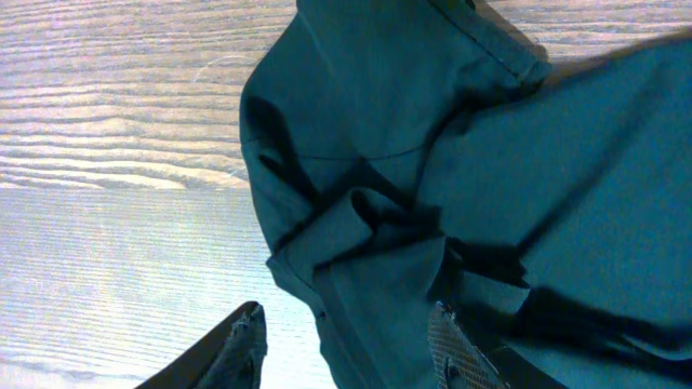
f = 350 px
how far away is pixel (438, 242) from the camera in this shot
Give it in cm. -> 20.9cm
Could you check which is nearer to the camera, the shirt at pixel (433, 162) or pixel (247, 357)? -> pixel (247, 357)
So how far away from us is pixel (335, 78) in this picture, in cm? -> 22.3cm
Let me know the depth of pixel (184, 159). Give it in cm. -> 26.3cm
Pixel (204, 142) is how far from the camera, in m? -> 0.256m
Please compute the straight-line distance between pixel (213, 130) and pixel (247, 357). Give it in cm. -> 20.6cm
